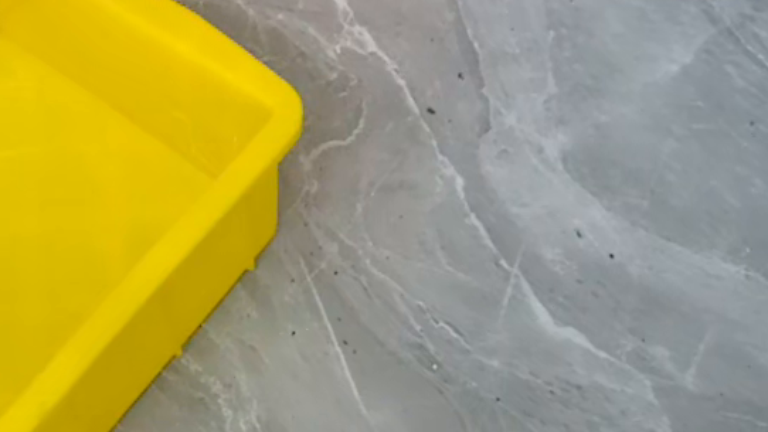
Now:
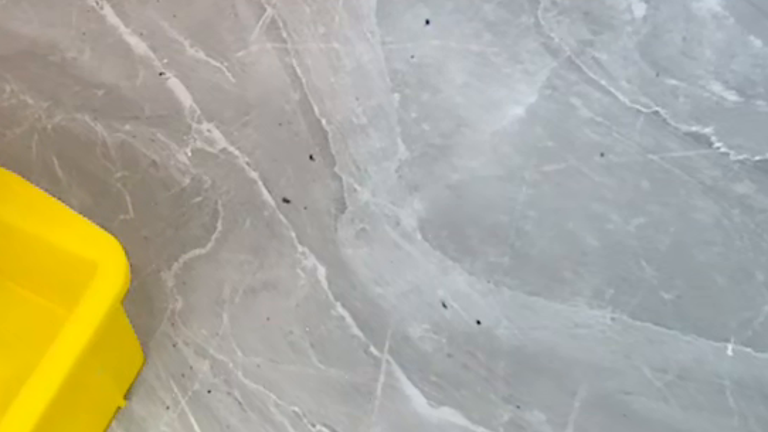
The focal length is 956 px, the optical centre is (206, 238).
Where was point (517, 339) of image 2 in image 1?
[649, 278]
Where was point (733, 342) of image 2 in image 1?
out of view
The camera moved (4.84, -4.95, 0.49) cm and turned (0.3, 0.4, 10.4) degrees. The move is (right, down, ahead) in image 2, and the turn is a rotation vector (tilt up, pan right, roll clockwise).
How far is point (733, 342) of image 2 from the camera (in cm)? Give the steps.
Same point in image 1: out of view, so can't triangulate
Depth by eye ≈ 34.3 cm
